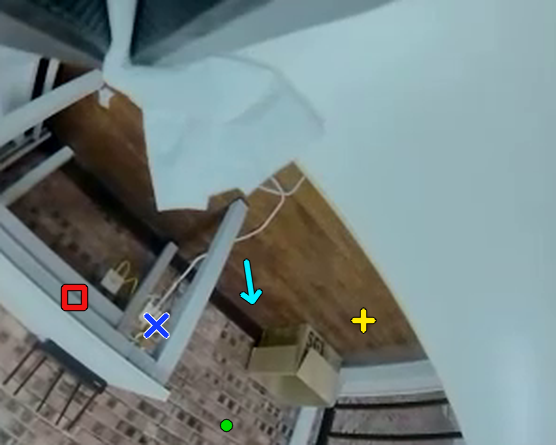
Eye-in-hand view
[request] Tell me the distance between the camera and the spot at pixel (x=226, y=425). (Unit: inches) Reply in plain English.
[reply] Close to 49.5 inches.
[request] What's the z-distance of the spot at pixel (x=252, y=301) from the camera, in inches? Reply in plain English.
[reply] Close to 58.3 inches.
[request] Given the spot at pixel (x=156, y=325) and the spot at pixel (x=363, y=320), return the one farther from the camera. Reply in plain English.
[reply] That's the spot at pixel (x=363, y=320).
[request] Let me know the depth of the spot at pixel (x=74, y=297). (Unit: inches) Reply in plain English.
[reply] It's 18.4 inches away.
